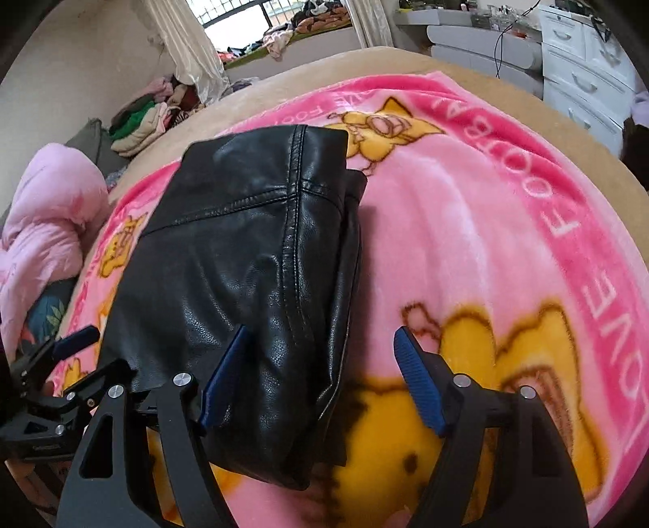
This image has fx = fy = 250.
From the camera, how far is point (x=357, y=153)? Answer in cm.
29.1 cm
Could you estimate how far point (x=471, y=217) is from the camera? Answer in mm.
178 mm
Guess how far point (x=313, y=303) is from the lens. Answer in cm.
12.5 cm
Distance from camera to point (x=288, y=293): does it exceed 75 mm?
yep
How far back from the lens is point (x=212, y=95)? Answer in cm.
187.5 cm
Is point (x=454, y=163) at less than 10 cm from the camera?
nope
